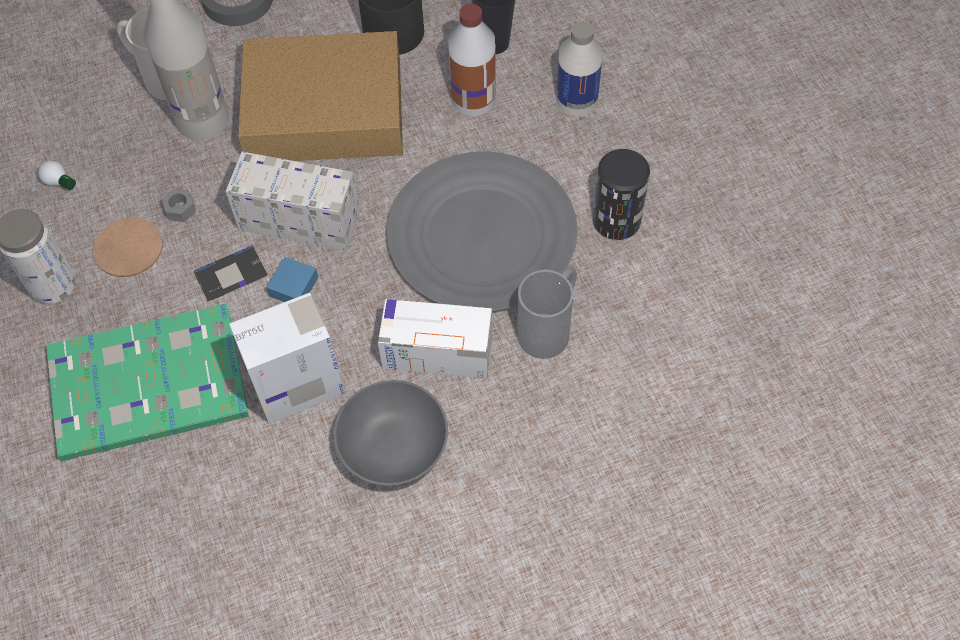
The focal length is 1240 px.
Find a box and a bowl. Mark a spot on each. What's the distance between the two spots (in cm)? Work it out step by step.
Box: at (294, 200), depth ≈ 159.5 cm
Bowl: at (391, 432), depth ≈ 153.4 cm
Offset across the image ≈ 32.0 cm
Depth offset = 159.5 - 153.4 = 6.1 cm
Total distance = sqrt(offset across the image^2 + depth offset^2) = sqrt(32.0^2 + 6.1^2) = 32.6 cm
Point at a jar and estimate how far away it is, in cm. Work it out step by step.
Pixel: (35, 256)
Edge pixels: (14, 270), (55, 242)
Apparent size = sqrt((55 - 14)^2 + (270 - 242)^2) = 50 px
Real size ≈ 6.1 cm
Depth = focal length * real size / apparent size = 1240 * 6.1 / 50 = 151.3 cm
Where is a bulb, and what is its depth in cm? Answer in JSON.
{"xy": [55, 175], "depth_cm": 170.3}
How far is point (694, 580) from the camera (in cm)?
144.1
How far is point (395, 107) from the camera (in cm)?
170.4
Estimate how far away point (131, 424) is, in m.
1.53
